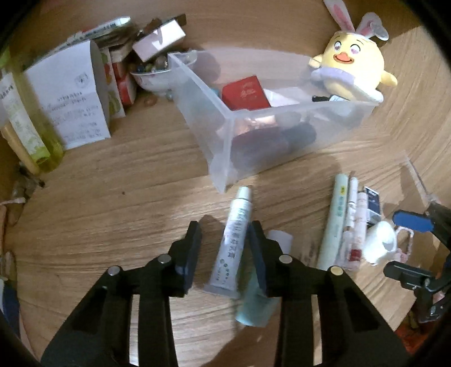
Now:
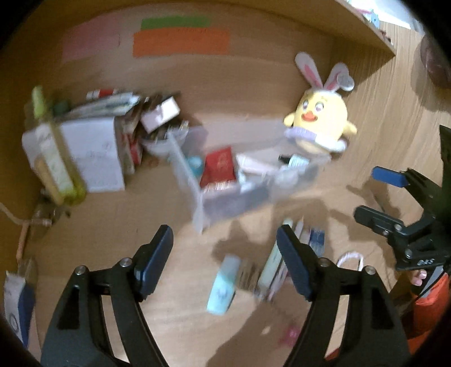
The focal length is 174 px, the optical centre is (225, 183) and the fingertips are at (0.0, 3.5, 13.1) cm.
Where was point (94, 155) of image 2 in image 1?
[67, 99]
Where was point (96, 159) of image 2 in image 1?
[71, 105]
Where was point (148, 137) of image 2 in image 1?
[142, 68]
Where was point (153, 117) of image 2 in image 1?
[149, 42]
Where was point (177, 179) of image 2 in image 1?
[183, 117]
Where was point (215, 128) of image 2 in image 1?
[231, 58]
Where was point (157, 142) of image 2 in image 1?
[156, 72]
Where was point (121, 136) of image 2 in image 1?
[103, 67]
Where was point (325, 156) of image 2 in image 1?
[367, 101]
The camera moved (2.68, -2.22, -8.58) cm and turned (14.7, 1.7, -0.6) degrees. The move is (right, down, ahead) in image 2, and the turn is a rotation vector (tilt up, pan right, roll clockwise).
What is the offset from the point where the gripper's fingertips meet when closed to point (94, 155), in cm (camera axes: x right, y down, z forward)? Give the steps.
Same point in image 1: (67, 99)
Lens distortion: too large to triangulate
Depth ≈ 21.8 cm
Right of the camera ≈ -21.1 cm
Down from the camera ≈ -4.5 cm
Offset = (right, down, depth) − fingertips = (-21.1, -4.5, 21.8) − (0.0, 3.5, 13.1) = (-21.1, -8.0, 8.7) cm
If I closed now, would that point be between the fingertips? no
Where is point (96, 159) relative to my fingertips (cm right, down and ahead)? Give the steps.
Same point in image 1: (71, 105)
Lens distortion: too large to triangulate
Depth ≈ 22.5 cm
Right of the camera ≈ -21.0 cm
Down from the camera ≈ -3.8 cm
Offset = (right, down, depth) − fingertips = (-21.0, -3.8, 22.5) − (0.0, 3.5, 13.1) = (-21.0, -7.3, 9.4) cm
If I closed now, would that point be between the fingertips? no
